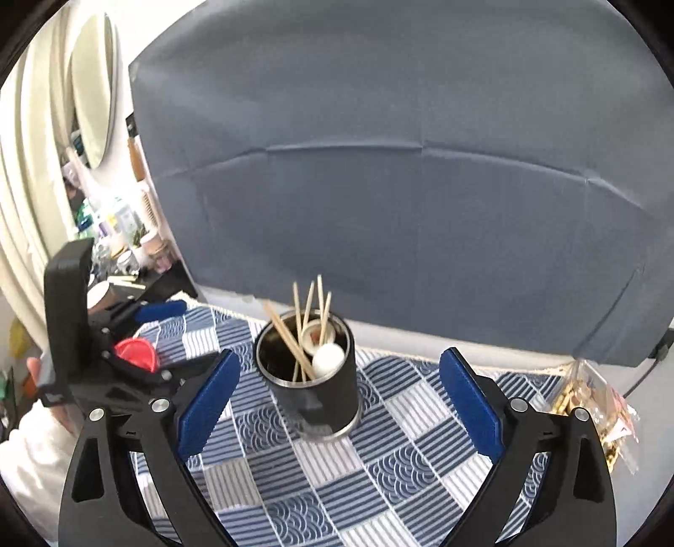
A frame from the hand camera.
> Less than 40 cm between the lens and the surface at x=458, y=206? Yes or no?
yes
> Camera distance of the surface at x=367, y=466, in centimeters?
about 27.5 cm
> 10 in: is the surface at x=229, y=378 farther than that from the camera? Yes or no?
no
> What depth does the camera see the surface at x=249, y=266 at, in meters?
about 0.497 m
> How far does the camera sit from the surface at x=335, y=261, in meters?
about 0.401 m
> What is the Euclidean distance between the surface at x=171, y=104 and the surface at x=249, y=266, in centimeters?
about 36.8 cm
